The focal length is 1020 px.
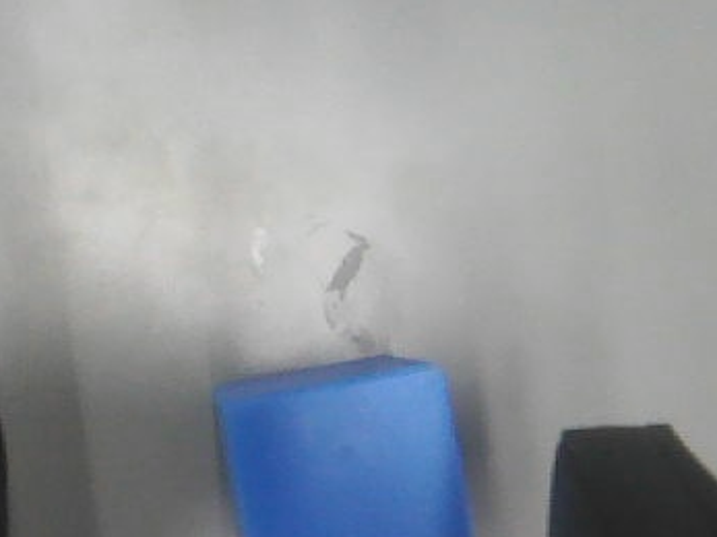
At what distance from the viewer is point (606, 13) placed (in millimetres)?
211

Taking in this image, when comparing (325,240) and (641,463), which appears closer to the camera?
(641,463)

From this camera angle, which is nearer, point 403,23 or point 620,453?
point 620,453

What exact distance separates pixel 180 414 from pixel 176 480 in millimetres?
12

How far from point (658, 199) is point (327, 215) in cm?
6.7

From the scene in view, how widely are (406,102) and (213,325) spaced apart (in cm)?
5.8

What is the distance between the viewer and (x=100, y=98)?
18.8 centimetres

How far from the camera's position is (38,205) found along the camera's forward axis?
18.4 centimetres

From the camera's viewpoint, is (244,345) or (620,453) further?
(244,345)

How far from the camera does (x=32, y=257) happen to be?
0.184m

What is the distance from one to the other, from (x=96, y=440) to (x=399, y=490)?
59mm

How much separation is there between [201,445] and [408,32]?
89mm

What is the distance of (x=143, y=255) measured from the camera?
18.8cm

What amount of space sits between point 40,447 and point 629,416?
0.375 ft

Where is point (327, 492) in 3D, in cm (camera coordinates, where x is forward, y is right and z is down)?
(16.0, -0.5, 3.5)

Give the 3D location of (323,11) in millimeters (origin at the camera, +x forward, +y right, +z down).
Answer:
(198, -7, -50)

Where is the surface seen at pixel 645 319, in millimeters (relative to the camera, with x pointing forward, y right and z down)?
(211, 57, 10)

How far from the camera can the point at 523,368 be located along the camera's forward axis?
0.205 metres

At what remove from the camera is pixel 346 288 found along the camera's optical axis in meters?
0.197

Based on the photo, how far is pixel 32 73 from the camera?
185 mm

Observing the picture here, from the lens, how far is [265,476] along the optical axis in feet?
0.517
